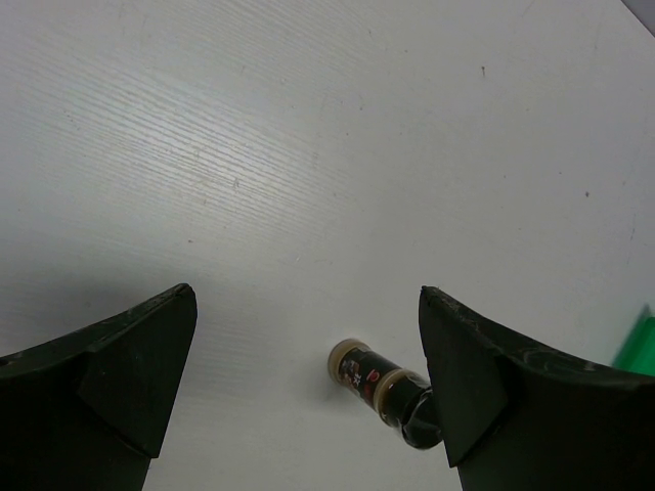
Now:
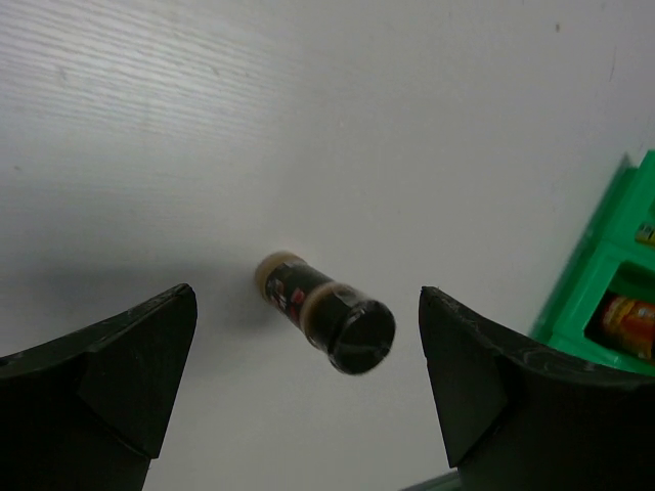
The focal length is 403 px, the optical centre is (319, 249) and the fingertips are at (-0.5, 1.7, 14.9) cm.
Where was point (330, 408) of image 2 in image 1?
out of view
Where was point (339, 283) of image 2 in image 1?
[408, 370]
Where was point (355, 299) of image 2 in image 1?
[425, 383]
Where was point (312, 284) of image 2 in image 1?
[386, 367]
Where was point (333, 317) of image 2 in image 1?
[407, 395]
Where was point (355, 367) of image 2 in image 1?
[422, 441]
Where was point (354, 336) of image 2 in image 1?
[423, 414]
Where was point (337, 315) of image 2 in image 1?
[411, 394]
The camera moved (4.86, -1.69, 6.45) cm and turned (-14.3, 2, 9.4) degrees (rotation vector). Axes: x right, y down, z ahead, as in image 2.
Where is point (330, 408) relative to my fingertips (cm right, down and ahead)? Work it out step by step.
In image 1: out of view, so can't triangulate
Estimated depth ≈ 34.7 cm
Right of the camera = (x − centre x) × depth / focal length = (330 − 319) × 34.7 / 403 = 0.9 cm
Down from the camera = (y − centre y) × depth / focal length = (408 − 249) × 34.7 / 403 = 13.7 cm
From the fingertips = (right, down, depth) − fingertips = (0.9, 13.7, 34.7) − (-0.5, 1.7, 14.9) = (1.4, 12.0, 19.8) cm
Is that point where the fingertips would close? no
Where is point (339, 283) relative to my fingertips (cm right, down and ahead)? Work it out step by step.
In image 1: (408, 370)
Lens distortion: small
Corrected for the turn = (408, 370) rotated by (14.3, -2, -9.4) degrees = (400, 252)
Parallax in x = 400 − 339 = 61 px
Pixels from centre = 400 − 319 = 81 px
Depth = (focal length × move right − pixels from centre × move ahead) / parallax = (403 × 4.86 − 81 × 6.45) / 61 = (1958.58 − 522.45) / 61 = 1436.13 / 61 = 23.5 cm
Right of the camera = (x − centre x) × depth / focal length = (339 − 319) × 23.5 / 403 = 1.2 cm
Down from the camera = (y − centre y) × depth / focal length = (283 − 249) × 23.5 / 403 = 2.0 cm
From the fingertips = (right, down, depth) − fingertips = (1.2, 2.0, 23.5) − (-0.5, 1.7, 14.9) = (1.7, 0.3, 8.6) cm
Is that point where the fingertips would close? no
